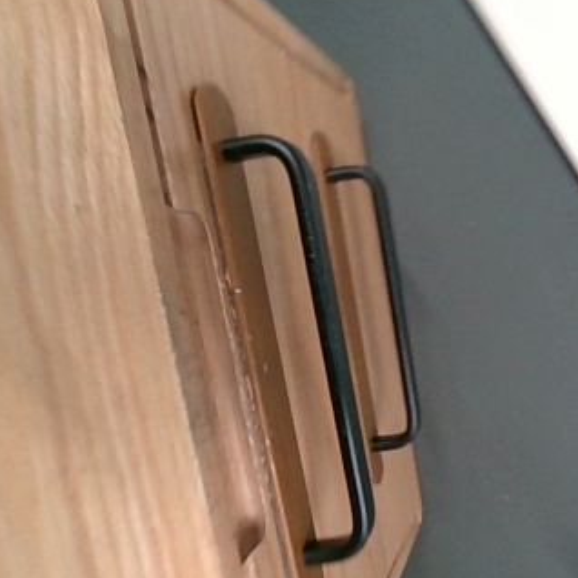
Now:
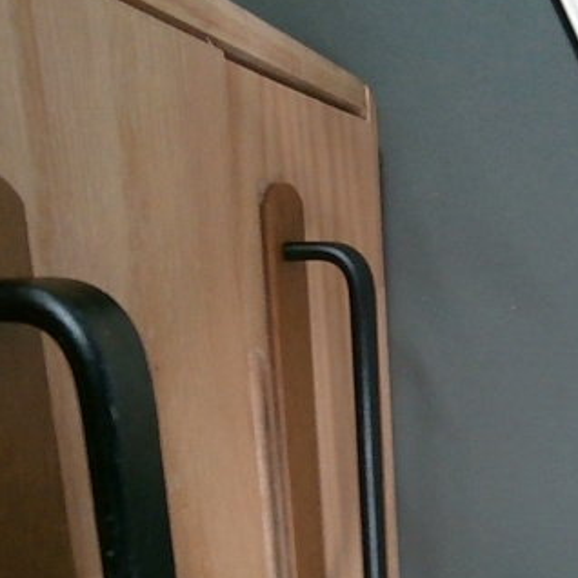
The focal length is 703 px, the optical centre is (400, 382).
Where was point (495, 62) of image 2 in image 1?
[432, 51]
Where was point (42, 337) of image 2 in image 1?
[250, 184]
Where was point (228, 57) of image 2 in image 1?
[286, 54]
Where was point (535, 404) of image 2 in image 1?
[493, 290]
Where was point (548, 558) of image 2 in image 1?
[519, 404]
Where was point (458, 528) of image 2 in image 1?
[451, 394]
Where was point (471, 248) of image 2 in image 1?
[432, 184]
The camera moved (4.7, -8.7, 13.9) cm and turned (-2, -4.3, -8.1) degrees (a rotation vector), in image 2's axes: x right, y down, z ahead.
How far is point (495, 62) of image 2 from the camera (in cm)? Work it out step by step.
Match in image 1: (432, 51)
Lens distortion: small
Without the rotation = (432, 51) rotated by (2, 4.3, 8.1) degrees = (535, 29)
Disparity in x = 535 - 495 = 40 px
Pixels from centre = 535 - 400 = 135 px
Depth = (focal length × move right - pixels from centre × move ahead) / disparity = (703 × 4.7 - 135 × 13.9) / 40 = (3304.1 - 1876.5) / 40 = 1427.6 / 40 = 35.7 cm
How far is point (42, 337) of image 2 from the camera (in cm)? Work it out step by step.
Match in image 1: (250, 184)
Lens distortion: small
Without the rotation = (250, 184) rotated by (2, 4.3, 8.1) degrees = (334, 144)
Disparity in x = 334 - 42 = 292 px
Pixels from centre = 334 - 400 = -66 px
Depth = (focal length × move right - pixels from centre × move ahead) / disparity = (703 × 4.7 - (-66) × 13.9) / 292 = (3304.1 - (-917.4)) / 292 = 4221.5 / 292 = 14.5 cm
